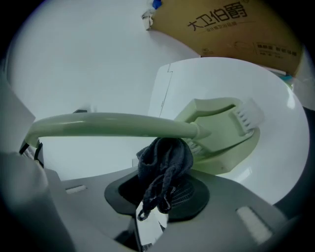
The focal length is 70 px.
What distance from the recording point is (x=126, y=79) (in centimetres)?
47.1

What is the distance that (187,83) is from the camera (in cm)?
22.4

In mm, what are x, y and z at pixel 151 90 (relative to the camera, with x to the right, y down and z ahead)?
(-55, -319, 585)

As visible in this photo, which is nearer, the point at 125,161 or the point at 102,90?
the point at 102,90

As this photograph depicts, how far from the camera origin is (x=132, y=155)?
0.941m

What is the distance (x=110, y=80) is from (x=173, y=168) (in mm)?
646

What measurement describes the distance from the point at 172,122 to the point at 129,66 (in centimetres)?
60.8

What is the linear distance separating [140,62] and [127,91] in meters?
0.241

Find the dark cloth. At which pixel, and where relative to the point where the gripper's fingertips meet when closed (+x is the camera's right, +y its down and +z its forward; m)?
(165, 160), offset (0.015, -0.016, -0.025)

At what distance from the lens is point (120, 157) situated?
2.922 feet

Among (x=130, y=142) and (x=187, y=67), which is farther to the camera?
(x=130, y=142)

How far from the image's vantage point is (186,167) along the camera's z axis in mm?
76

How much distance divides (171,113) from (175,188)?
0.934ft

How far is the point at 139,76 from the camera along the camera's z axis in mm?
487

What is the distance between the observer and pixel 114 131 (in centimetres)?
5.0

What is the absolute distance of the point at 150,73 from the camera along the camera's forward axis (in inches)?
19.80

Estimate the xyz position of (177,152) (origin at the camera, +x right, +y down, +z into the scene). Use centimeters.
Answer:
(2.4, 2.9, 8.7)

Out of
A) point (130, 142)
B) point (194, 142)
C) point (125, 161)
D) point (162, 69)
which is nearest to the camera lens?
point (194, 142)

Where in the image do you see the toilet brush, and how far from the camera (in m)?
(128, 124), 0.053 m
